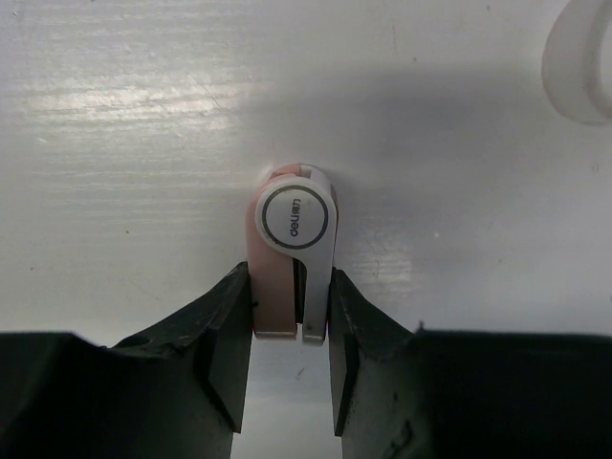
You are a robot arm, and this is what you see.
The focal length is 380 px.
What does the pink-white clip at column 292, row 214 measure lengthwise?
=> 6.3 centimeters.
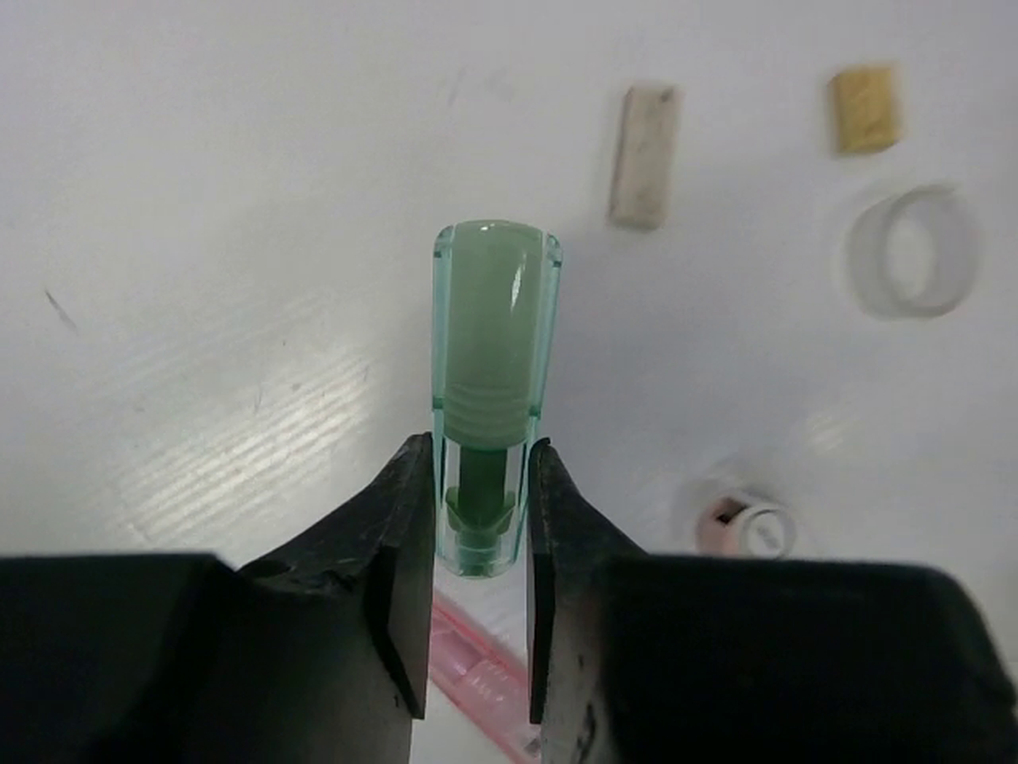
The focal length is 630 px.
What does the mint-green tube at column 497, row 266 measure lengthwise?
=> 8.3 centimeters.
